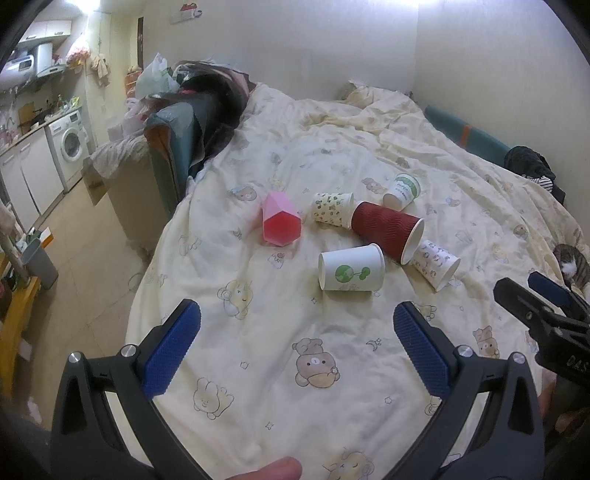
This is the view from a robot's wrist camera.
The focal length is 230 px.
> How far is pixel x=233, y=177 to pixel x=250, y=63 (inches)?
49.0 in
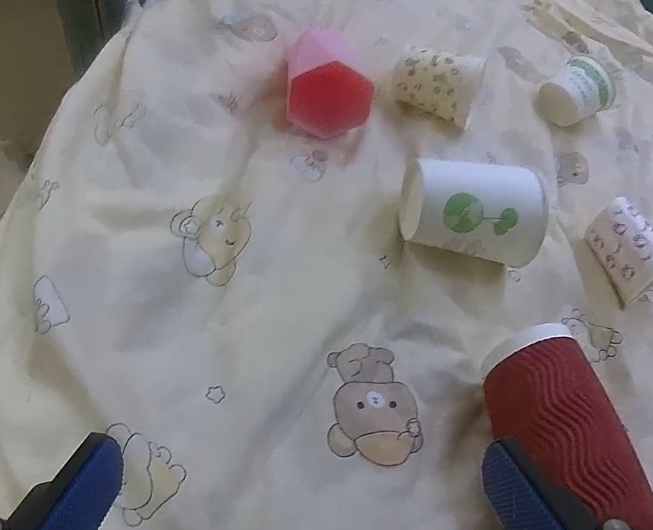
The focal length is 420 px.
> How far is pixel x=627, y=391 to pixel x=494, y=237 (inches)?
6.3 in
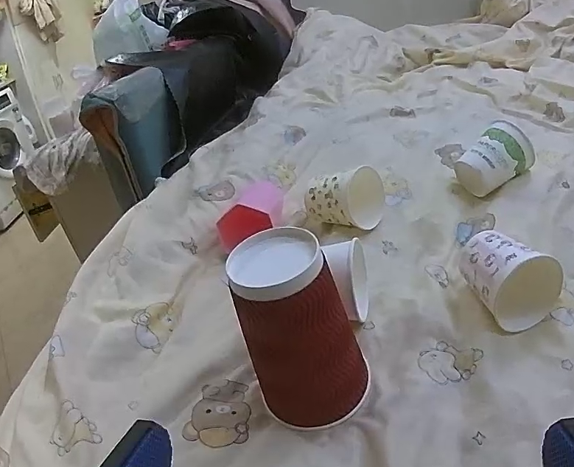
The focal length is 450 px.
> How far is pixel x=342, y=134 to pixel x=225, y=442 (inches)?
21.0 in
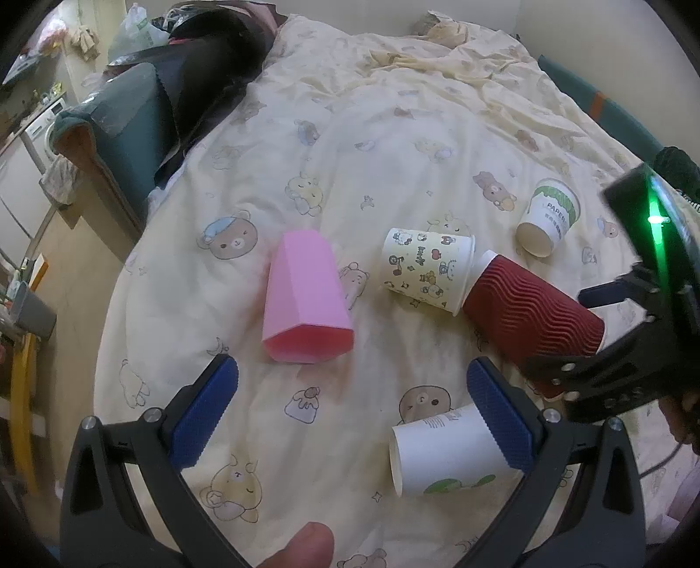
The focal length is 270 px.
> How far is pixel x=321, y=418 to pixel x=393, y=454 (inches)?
2.4 in
